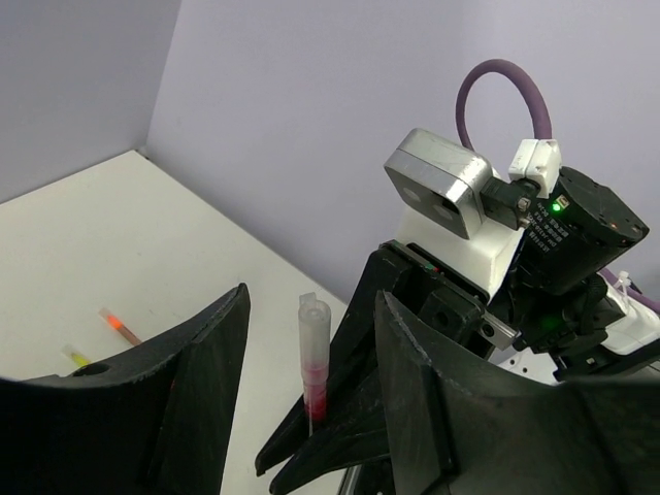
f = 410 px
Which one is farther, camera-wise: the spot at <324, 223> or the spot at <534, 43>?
spot at <324, 223>
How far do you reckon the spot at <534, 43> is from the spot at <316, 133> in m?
0.377
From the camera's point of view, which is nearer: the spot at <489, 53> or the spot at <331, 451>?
spot at <331, 451>
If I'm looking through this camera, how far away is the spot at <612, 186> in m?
0.635
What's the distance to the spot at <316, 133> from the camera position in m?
0.758
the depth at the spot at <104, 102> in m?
0.709
